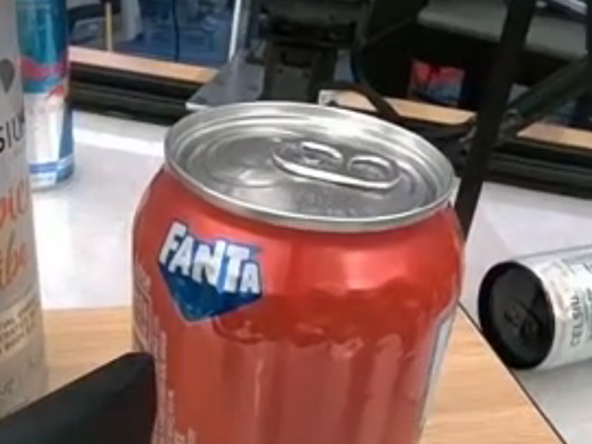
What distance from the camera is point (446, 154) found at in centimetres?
55.8

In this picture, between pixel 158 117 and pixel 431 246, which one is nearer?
pixel 431 246

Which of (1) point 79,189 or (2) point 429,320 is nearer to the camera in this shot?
(2) point 429,320

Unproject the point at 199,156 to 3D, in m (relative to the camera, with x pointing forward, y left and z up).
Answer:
(0.121, 0.016, 0.011)

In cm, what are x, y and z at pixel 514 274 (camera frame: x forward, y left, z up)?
(34.5, -10.8, -2.6)

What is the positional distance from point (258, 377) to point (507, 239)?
39.4cm

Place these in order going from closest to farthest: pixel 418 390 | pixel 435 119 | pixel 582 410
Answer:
pixel 418 390 < pixel 582 410 < pixel 435 119

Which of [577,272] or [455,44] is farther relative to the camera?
[455,44]

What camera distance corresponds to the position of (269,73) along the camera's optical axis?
547mm

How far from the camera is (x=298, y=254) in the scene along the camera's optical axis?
4.31 inches

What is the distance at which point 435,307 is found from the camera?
118 mm

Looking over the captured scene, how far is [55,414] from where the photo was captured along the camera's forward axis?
81mm

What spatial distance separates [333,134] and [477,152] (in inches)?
6.92

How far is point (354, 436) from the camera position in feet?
0.402

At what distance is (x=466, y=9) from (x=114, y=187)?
0.536m

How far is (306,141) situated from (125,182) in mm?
370

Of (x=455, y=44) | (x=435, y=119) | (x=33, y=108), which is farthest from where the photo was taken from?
(x=455, y=44)

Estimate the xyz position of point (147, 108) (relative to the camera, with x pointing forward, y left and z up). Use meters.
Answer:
(0.581, 0.120, 0.091)

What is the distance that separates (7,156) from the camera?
18.4cm

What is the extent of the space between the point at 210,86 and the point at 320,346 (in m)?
0.521

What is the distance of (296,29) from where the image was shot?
20.81 inches

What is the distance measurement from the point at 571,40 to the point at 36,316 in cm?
72.3

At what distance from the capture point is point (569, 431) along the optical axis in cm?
31.1
